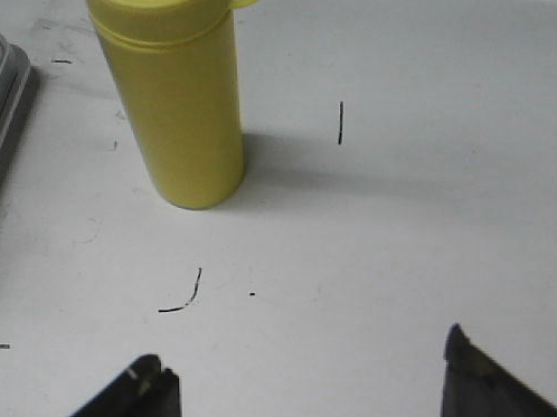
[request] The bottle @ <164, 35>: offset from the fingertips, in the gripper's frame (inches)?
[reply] Move 2.3 in left, 2.7 in up and 5.7 in forward.
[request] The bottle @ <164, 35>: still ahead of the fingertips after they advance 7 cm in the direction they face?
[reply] yes
